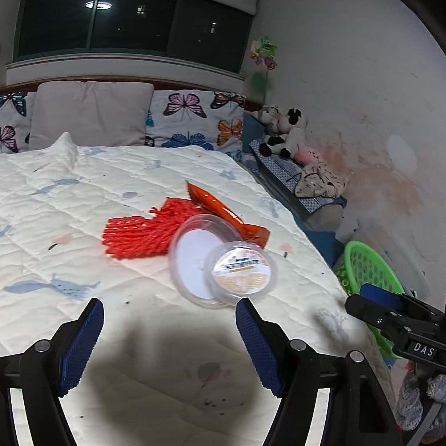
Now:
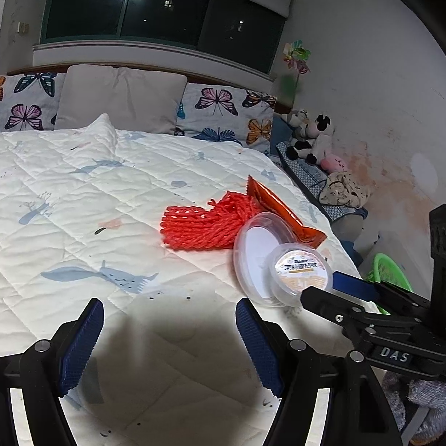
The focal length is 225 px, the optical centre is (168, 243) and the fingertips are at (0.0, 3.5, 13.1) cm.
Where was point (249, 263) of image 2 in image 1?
[182, 266]
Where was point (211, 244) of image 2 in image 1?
[150, 250]
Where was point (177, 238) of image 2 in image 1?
[117, 248]
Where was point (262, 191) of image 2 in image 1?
[200, 193]
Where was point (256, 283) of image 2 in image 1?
[191, 285]
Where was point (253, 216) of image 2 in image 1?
[189, 219]
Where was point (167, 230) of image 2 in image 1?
[108, 241]
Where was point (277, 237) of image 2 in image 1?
[221, 238]
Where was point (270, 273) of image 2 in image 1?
[211, 274]
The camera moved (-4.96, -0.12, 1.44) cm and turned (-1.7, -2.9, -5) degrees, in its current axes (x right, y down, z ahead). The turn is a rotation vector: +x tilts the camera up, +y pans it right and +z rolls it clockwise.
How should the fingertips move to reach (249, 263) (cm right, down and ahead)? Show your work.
In image 1: (182, 266)
Lens distortion: too large to triangulate
Estimated depth ≈ 19.3 cm
Right of the camera ≈ 7.3 cm
Down from the camera ≈ 1.8 cm
From the fingertips = (right, down, depth) - fingertips = (7.3, 1.8, 19.3) - (0.0, 3.5, 13.1) = (7.3, -1.7, 6.2) cm
Between the fingers? no
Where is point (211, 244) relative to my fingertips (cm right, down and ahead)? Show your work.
In image 1: (150, 250)
Lens distortion: small
Corrected for the turn = (150, 250) rotated by (1.7, 2.9, 5) degrees = (161, 242)
Parallax in x = 161 - 211 = -50 px
Pixels from centre = 161 - 168 = -7 px
Depth = (focal length · move right - pixels from centre · move ahead) / parallax = (225 · (-4.96) - (-7) · 1.44) / (-50) = (-1116 - (-10.08)) / (-50) = -1105.92 / (-50) = 22.1 cm
Right of the camera = (x - centre x) · depth / focal length = (211 - 168) · 22.1 / 225 = 4.2 cm
Down from the camera = (y - centre y) · depth / focal length = (244 - 243) · 22.1 / 225 = 0.1 cm
From the fingertips = (right, down, depth) - fingertips = (4.2, 0.1, 22.1) - (0.0, 3.5, 13.1) = (4.2, -3.4, 9.0) cm
Between the fingers? no
